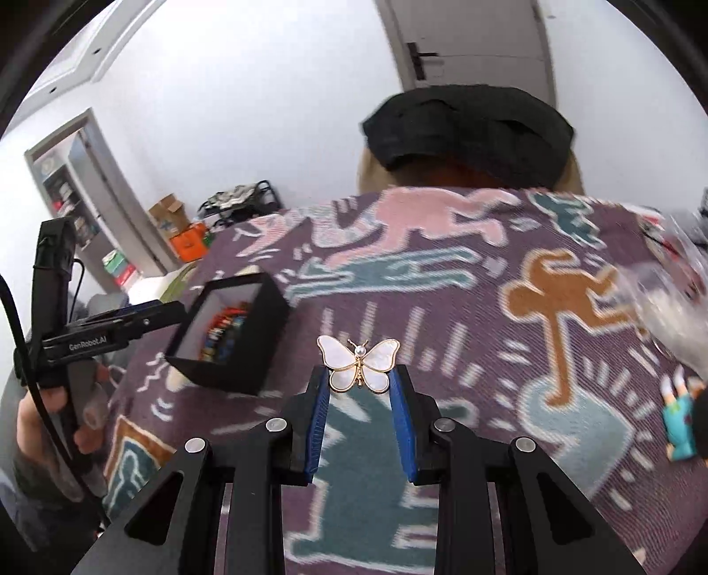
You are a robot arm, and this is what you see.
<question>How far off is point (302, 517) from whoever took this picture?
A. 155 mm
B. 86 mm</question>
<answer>A</answer>
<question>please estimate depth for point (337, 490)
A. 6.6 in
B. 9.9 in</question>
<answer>A</answer>
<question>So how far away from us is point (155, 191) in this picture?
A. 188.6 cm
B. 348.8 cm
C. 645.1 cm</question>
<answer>A</answer>
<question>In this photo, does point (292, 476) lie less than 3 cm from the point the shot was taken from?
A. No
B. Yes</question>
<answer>A</answer>
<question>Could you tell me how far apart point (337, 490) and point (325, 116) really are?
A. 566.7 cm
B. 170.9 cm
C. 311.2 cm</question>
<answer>B</answer>
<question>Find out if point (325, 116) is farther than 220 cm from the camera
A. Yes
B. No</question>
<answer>B</answer>
